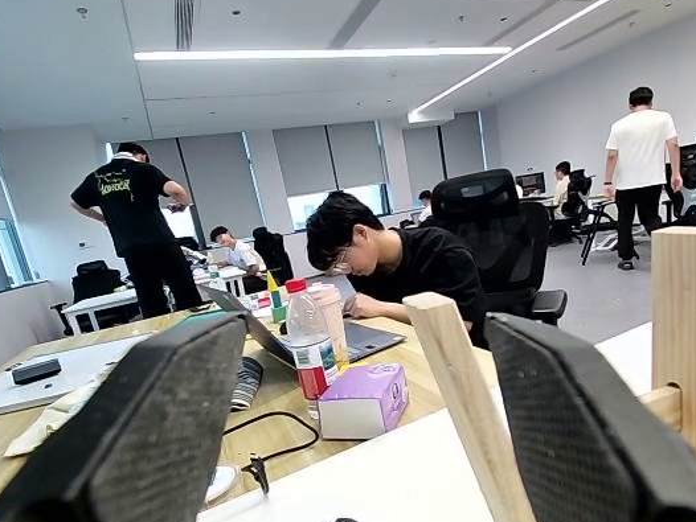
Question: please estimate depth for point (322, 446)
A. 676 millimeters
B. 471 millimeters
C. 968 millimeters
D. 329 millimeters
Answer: B

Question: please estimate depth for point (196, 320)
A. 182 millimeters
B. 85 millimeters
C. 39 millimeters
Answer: B

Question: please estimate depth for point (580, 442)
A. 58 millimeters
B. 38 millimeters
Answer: A

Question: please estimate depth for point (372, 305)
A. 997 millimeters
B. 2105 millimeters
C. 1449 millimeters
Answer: A

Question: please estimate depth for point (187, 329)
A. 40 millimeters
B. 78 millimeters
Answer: B

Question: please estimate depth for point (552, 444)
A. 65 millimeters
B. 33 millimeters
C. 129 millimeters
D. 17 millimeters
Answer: A

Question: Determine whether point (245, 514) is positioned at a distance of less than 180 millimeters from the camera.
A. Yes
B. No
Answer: B

